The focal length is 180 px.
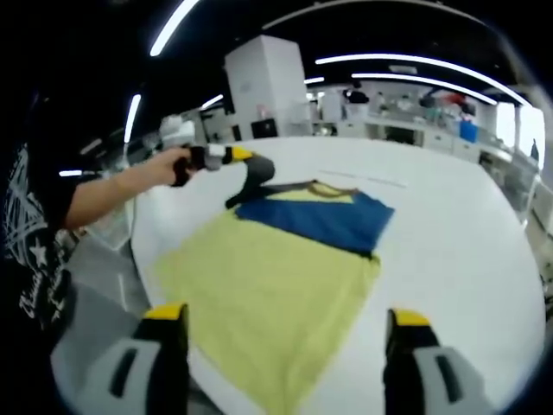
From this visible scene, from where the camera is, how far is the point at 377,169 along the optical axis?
1.685 ft

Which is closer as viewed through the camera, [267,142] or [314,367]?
[314,367]

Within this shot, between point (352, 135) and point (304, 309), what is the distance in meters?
2.45

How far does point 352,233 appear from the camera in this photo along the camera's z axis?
29.1cm

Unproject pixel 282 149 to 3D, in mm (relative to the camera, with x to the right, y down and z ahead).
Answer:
(-7, -387, 907)

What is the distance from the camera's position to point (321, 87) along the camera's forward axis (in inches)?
170.77

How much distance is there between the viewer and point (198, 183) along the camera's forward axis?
2.268ft

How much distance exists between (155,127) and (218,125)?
1.95m

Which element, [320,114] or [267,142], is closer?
[267,142]

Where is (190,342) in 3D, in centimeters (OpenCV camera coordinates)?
(-12.7, 16.5, 18.5)

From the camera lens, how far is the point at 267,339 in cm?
18.0

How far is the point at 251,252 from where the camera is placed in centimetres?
30.0

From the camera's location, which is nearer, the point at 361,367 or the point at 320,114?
the point at 361,367

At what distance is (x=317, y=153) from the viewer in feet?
2.41

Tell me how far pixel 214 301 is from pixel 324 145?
32.98 inches

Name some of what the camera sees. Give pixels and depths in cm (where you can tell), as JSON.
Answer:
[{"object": "blue band", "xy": [324, 216]}, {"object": "white table", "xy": [458, 251]}, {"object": "black sleeve", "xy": [256, 173], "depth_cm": 37.6}]

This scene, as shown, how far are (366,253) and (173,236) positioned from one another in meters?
0.44

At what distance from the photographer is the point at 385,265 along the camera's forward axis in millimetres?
224
